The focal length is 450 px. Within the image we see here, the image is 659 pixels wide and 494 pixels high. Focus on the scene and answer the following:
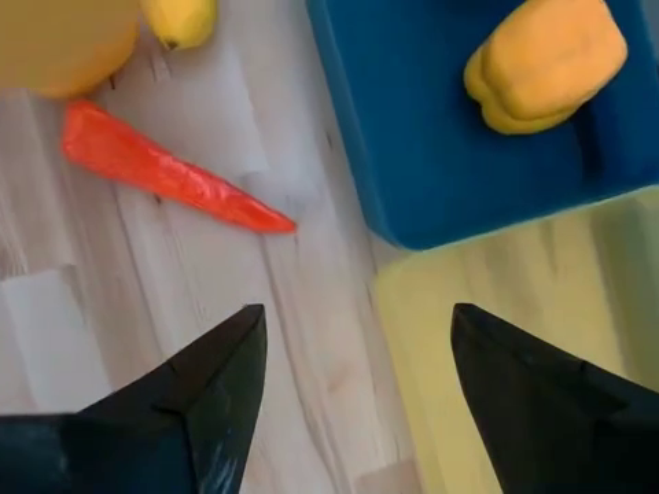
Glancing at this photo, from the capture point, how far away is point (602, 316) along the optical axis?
0.328 meters

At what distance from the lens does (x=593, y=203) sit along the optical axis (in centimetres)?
25.7

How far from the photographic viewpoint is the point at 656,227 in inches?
11.09

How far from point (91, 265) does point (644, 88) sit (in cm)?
35.5

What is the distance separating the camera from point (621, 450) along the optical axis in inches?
2.16

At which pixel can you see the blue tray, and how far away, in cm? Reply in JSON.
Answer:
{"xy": [423, 151], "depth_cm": 31.0}

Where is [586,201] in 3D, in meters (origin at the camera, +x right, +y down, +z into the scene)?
(0.151, -0.027, 0.264)

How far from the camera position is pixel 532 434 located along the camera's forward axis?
7.4 cm

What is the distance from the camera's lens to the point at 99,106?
0.275 m

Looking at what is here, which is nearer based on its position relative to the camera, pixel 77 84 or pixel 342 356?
pixel 77 84

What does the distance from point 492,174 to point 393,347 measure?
0.140m

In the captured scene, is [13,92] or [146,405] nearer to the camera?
[146,405]

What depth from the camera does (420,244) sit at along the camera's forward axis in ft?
0.791

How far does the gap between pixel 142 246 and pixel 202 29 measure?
136mm

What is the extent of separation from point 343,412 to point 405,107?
21.1 centimetres

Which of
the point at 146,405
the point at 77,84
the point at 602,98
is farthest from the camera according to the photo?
the point at 602,98

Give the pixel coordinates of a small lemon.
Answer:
(179, 19)

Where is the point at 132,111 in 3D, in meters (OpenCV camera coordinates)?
(-0.125, -0.085, 0.278)

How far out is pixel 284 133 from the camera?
0.294 metres
